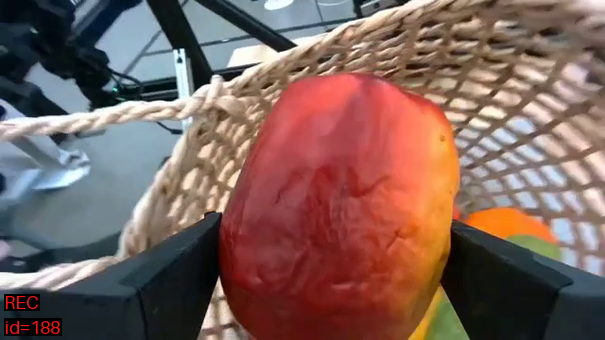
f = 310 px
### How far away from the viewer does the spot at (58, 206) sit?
67.9 in.

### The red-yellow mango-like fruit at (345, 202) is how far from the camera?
3.1 in.

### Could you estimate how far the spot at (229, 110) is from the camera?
7.3 in.

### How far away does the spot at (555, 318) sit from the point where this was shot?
2.3 in.

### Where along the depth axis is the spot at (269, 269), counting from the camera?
3.2 in.

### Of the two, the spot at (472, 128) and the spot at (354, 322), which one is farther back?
The spot at (472, 128).

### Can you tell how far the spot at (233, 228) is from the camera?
3.4 in.

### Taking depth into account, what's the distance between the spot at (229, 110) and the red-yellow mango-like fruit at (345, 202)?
5.1 in.

